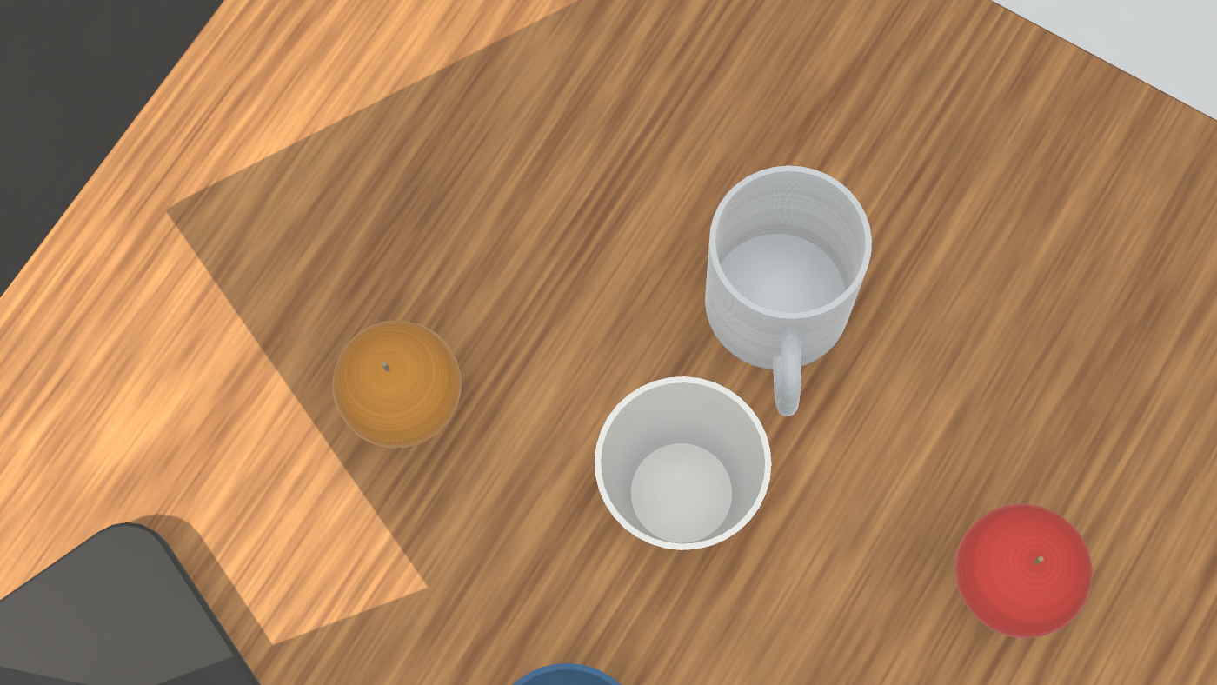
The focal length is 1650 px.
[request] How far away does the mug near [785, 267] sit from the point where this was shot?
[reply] 897 millimeters
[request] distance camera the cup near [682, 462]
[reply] 870 millimeters
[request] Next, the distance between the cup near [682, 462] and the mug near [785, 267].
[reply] 122 millimeters
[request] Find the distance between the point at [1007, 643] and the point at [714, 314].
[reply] 225 millimeters
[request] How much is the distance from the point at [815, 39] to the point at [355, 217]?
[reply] 279 millimeters
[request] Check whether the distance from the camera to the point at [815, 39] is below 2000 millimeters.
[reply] yes
